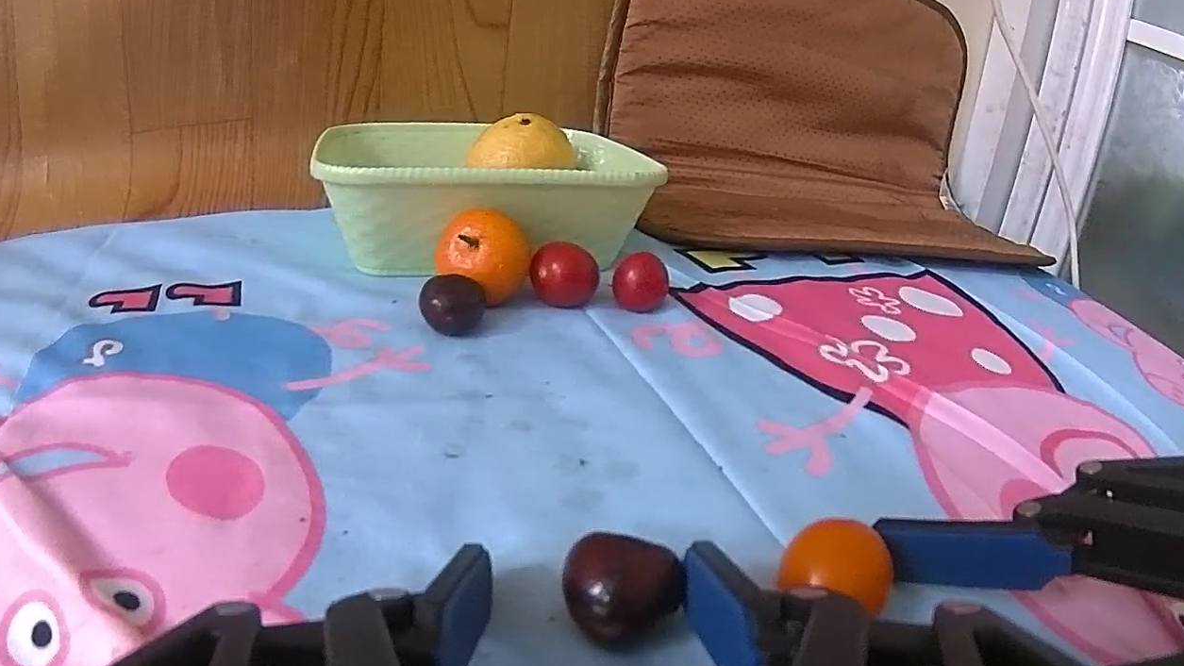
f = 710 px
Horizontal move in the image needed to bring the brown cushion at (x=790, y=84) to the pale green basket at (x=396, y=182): left.
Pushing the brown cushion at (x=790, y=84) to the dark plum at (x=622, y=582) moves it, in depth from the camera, closer
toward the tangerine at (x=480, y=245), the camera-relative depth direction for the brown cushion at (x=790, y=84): closer
